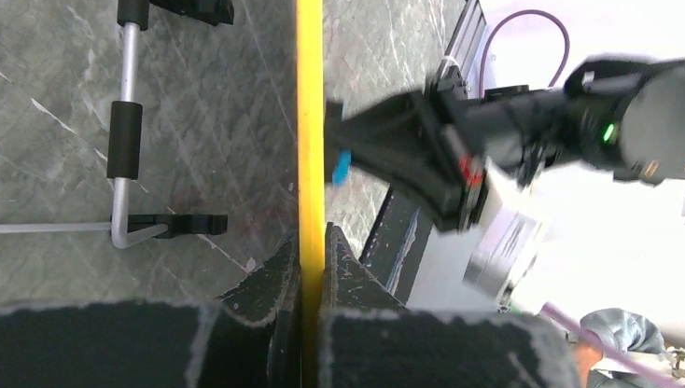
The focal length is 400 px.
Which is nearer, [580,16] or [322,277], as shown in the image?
[322,277]

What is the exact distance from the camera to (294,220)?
372mm

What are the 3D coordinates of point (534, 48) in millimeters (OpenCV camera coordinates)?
(367, -278, 762)

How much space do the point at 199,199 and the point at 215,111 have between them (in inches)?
2.63

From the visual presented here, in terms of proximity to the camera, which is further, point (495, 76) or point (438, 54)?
point (495, 76)

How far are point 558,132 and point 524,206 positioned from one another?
0.080 m

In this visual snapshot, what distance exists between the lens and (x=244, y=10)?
0.320 metres

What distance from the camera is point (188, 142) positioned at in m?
0.283

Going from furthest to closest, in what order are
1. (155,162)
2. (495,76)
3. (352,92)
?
(495,76)
(352,92)
(155,162)

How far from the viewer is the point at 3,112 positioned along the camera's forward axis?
200 mm

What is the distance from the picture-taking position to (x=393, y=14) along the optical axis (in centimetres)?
50.2

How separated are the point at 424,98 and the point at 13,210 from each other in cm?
25.9

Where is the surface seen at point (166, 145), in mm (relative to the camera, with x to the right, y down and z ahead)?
(-119, -33, 271)

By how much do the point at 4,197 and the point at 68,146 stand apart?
4.0 centimetres

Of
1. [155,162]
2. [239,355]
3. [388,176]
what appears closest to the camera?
[239,355]

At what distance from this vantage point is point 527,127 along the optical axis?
27.4cm

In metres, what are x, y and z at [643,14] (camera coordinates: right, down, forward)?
(0.481, -0.287, 0.634)

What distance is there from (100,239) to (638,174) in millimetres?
308

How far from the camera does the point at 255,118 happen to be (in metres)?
0.331

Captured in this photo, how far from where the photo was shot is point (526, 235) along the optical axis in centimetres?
22.0

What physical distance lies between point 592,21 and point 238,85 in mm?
654

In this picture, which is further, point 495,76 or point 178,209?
point 495,76

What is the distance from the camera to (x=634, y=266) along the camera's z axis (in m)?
1.280
